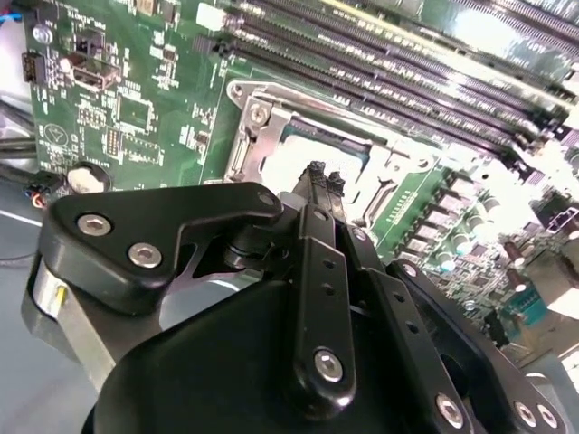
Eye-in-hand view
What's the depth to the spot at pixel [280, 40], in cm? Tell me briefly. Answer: That's 14.5 cm.
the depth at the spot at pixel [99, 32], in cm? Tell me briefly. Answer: Depth: 15.3 cm.
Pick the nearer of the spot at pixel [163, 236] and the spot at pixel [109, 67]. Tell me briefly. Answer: Looks like the spot at pixel [163, 236].
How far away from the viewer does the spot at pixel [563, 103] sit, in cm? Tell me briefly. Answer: That's 13.9 cm.
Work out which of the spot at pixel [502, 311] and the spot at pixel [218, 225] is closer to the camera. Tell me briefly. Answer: The nearer one is the spot at pixel [218, 225].
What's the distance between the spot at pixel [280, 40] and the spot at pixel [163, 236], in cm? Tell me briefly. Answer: I'd say 10.3 cm.
